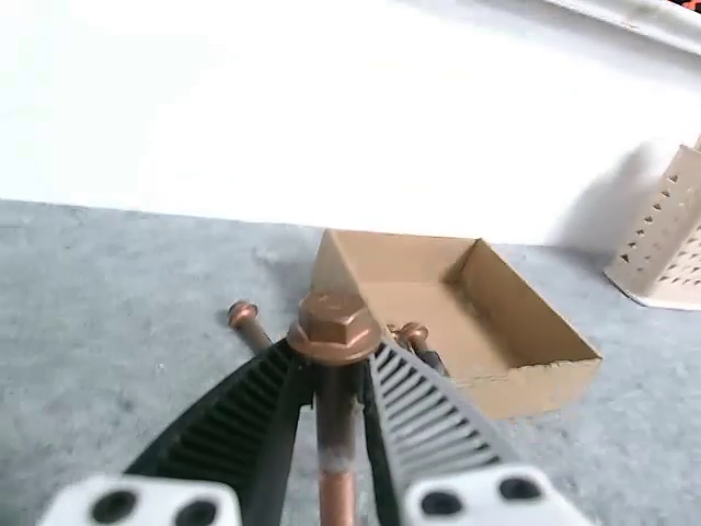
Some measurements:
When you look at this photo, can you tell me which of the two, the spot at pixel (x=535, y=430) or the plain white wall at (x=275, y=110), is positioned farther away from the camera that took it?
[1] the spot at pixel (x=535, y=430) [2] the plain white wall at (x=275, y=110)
[2] the plain white wall at (x=275, y=110)
